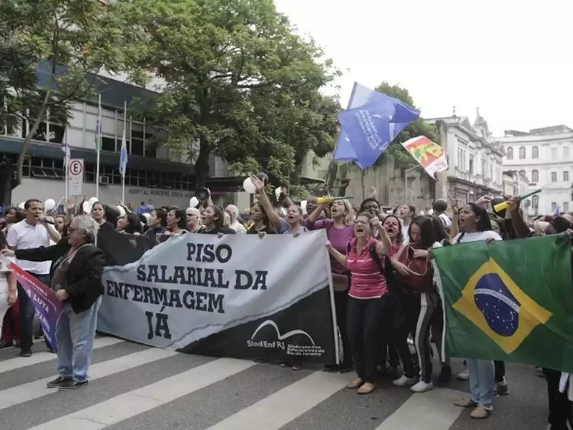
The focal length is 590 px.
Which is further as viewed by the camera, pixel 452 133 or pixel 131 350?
pixel 452 133

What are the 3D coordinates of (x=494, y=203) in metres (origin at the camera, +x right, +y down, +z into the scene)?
(2.56, -0.14, 7.28)

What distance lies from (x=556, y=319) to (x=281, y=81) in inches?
1004

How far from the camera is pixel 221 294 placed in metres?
6.86

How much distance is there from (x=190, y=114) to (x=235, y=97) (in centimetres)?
235

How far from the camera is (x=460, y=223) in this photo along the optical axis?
551cm

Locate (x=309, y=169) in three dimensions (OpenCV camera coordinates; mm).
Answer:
(1884, -3651, 47637)

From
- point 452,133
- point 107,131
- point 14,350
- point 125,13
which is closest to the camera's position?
point 14,350

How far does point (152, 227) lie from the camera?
8.93 meters

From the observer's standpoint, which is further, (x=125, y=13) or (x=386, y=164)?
(x=386, y=164)

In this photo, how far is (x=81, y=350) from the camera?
18.6 feet

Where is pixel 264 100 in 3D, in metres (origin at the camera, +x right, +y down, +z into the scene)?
(-1.08, -5.67, 29.18)

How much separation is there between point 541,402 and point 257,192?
366cm

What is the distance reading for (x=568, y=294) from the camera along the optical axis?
4.18 meters

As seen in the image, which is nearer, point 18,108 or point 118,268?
point 118,268

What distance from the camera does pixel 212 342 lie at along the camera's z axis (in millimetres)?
6870

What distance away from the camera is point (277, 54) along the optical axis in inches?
1129

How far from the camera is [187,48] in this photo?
27.0m

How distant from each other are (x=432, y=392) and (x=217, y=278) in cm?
270

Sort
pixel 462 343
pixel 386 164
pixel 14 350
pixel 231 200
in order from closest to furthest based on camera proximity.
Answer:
pixel 462 343 → pixel 14 350 → pixel 231 200 → pixel 386 164

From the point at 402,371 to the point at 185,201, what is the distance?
104 feet

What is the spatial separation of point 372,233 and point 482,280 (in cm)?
147

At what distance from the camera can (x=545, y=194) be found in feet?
24.0
